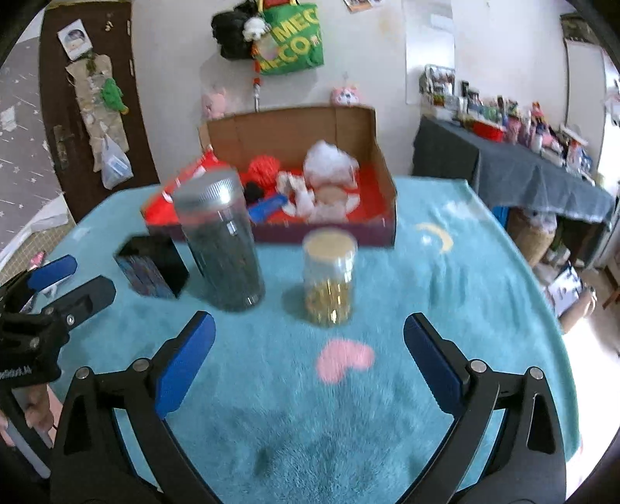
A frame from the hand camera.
The z-distance from the camera to point (x=148, y=99) is 1169 mm.
Comparing point (x=433, y=343) with point (x=461, y=209), the nearer to the camera is point (x=433, y=343).
The camera depth at point (x=293, y=251) is 291 mm.
Of point (x=412, y=162) and point (x=401, y=306), the camera is farther from point (x=412, y=162).
Taking depth into account, point (x=433, y=343) and point (x=405, y=429) are 105 mm apart.
